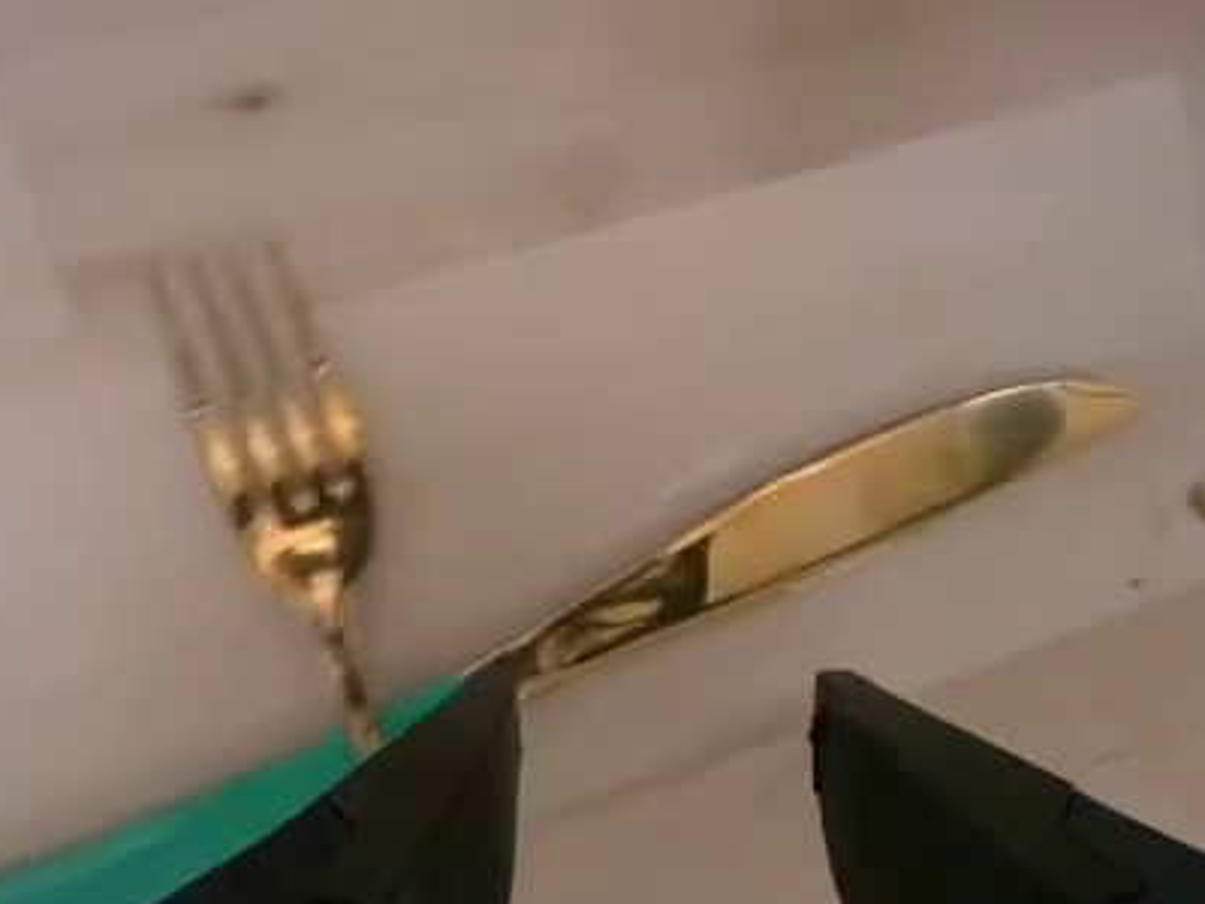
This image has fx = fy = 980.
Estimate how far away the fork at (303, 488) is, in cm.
15.2
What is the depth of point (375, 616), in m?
0.161
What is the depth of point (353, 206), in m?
0.154
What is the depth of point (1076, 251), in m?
0.175
